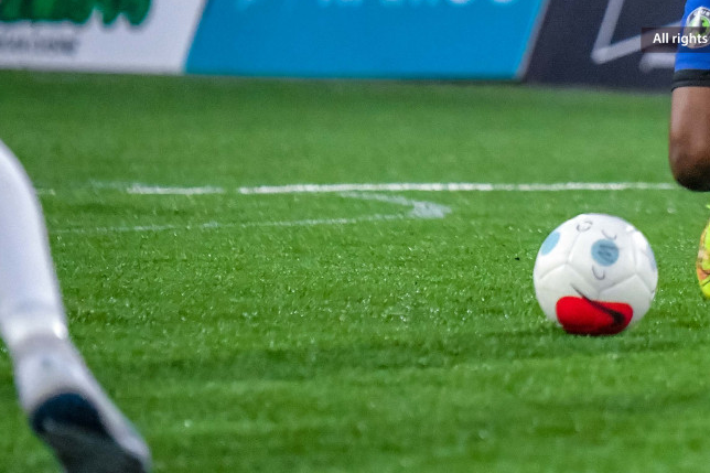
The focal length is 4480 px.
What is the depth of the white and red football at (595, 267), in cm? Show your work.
Edge pixels: (533, 274), (658, 274)
Real size ≈ 29.3 cm
Size in pixels = 658 - 533 = 125 px
Distance from the camera = focal length · real size / size in pixels = 4480 · 29.3 / 125 = 1050.1 cm
